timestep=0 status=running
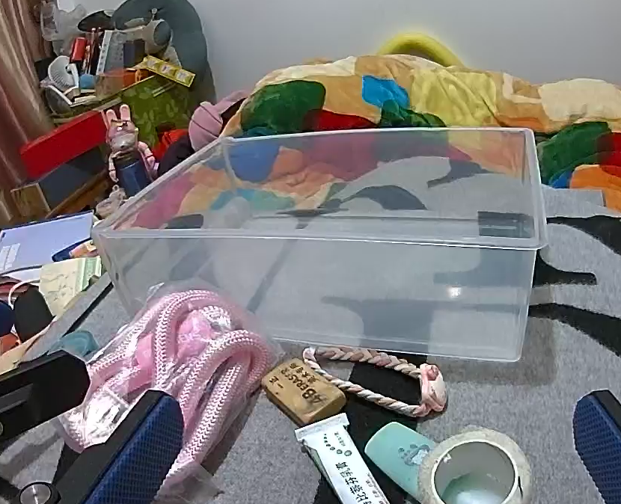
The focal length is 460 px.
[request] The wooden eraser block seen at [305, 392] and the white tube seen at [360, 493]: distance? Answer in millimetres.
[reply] The distance is about 65 mm.
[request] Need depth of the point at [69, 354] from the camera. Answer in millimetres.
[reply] Roughly 134 mm from the viewpoint.
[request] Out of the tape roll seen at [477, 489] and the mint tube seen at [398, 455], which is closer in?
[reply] The tape roll, I think.
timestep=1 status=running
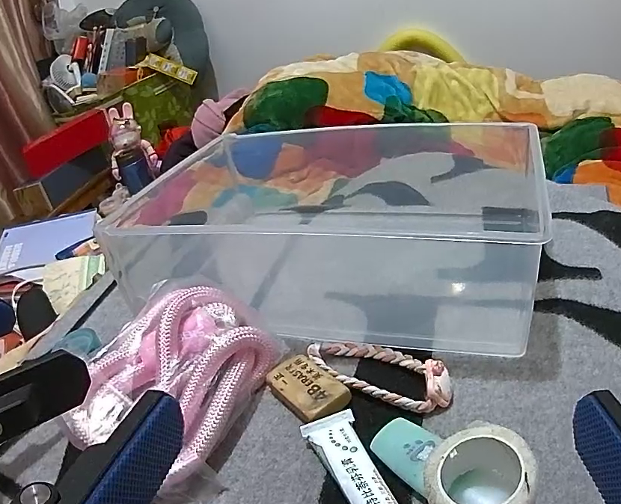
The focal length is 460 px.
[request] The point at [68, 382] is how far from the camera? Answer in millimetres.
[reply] 130 mm or so.
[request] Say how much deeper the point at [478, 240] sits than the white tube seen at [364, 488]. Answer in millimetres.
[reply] Around 24 mm deeper.
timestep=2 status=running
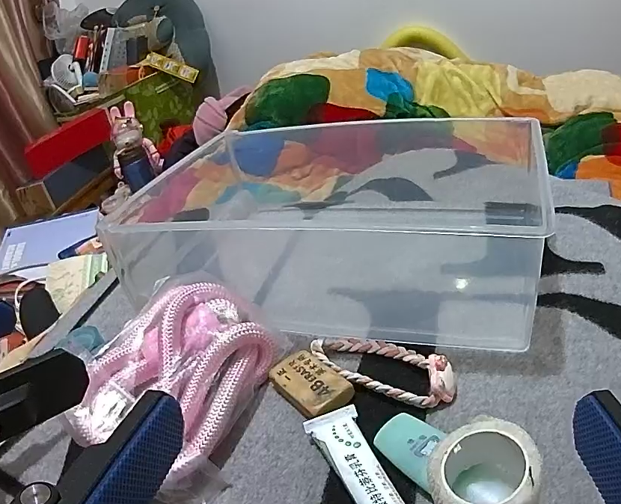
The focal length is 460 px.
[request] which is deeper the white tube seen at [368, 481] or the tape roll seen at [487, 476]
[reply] the white tube
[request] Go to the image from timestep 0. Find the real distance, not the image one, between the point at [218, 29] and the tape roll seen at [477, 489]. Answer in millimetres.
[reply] About 2045 mm.
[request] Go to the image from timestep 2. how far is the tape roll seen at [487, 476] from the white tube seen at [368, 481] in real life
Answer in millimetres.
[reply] That's roughly 45 mm.
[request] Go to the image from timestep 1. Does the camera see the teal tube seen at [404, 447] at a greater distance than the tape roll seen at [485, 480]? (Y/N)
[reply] Y.
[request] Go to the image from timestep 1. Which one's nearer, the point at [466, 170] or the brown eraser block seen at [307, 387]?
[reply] the brown eraser block seen at [307, 387]
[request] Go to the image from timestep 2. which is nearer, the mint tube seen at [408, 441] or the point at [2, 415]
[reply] That's the point at [2, 415].
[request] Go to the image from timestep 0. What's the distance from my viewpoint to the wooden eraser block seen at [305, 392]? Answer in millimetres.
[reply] It's about 214 mm away.
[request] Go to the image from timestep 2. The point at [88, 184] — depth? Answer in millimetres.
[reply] I'd estimate 1264 mm.
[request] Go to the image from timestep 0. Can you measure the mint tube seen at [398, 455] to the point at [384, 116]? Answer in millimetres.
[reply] Approximately 733 mm.
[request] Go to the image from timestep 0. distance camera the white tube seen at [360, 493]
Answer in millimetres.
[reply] I'd say 157 mm.
